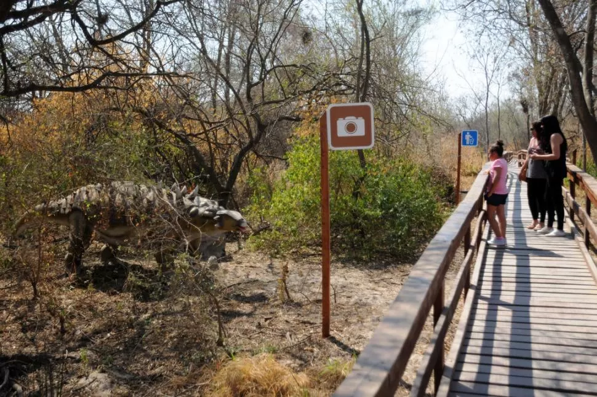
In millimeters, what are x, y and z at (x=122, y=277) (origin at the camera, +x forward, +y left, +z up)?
(8492, 2585, -1159)

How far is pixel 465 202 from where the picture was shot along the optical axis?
5.83 meters

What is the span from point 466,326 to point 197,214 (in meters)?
4.65

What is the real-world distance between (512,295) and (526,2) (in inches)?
410

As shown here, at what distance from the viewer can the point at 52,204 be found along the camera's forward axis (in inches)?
306

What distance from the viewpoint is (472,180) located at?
885 inches

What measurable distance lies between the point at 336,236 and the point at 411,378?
19.0ft

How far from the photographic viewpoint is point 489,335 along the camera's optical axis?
4219 millimetres

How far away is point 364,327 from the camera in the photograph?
6.53 meters

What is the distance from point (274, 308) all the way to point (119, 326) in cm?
184

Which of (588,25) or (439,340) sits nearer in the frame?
(439,340)

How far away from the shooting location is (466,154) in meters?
26.0

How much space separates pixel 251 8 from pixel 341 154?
12.7 feet

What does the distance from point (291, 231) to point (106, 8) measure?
4915mm

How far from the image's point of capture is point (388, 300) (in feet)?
24.9

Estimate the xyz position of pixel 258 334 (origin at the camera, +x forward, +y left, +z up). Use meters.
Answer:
(6.32, 0.44, -1.49)

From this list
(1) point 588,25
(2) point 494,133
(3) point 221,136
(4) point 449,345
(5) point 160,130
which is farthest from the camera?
(2) point 494,133

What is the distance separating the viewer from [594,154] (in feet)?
30.4

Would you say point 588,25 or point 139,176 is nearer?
point 139,176

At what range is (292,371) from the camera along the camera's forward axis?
16.8ft

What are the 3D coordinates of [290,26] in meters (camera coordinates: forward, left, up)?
(14.13, 0.19, 4.21)

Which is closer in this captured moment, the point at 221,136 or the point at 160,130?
the point at 160,130

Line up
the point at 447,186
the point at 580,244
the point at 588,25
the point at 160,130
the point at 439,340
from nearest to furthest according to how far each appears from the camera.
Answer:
the point at 439,340 → the point at 580,244 → the point at 588,25 → the point at 160,130 → the point at 447,186
